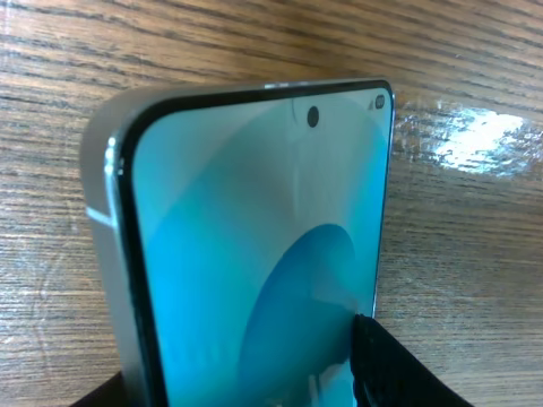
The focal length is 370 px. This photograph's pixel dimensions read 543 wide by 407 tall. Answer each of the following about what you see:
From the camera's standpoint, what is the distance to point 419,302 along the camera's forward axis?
0.381 feet

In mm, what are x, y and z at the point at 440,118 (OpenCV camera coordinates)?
(45, -23, 96)

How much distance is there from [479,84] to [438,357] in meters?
0.092

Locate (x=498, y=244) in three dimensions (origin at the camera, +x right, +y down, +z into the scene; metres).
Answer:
(0.073, 0.013, 0.115)

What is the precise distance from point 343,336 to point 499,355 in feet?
0.285

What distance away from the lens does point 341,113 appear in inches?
2.64

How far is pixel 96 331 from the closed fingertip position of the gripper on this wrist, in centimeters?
4.7

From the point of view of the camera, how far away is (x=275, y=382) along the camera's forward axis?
0.230ft

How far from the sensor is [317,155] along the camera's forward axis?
64 millimetres

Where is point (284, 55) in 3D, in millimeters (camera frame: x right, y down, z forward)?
(3, -33, 82)

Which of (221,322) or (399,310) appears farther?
(399,310)

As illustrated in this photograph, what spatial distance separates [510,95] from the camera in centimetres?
9.8

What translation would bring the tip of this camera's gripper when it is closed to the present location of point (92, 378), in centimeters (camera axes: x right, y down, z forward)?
(-5.1, 1.3, 0.5)

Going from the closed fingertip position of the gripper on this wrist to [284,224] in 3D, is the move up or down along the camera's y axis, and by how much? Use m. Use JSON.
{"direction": "up", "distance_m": 0.031}

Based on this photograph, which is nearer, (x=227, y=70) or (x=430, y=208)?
(x=227, y=70)

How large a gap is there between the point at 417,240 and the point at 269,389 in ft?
0.208

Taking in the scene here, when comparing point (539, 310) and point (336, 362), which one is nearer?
point (336, 362)

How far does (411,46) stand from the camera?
88 mm

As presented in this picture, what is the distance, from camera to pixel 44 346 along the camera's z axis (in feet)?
0.309

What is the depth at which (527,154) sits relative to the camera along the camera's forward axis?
4.15 inches

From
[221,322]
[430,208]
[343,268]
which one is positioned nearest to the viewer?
[221,322]

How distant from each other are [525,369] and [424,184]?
9.9 cm

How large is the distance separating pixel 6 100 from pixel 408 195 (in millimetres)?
97

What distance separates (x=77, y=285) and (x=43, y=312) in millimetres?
11

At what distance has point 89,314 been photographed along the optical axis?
9.4 centimetres

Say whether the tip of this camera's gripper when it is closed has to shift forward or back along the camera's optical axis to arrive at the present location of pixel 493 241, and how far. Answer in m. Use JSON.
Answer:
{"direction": "forward", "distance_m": 0.019}

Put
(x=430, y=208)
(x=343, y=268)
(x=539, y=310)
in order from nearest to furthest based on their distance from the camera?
(x=343, y=268) < (x=430, y=208) < (x=539, y=310)
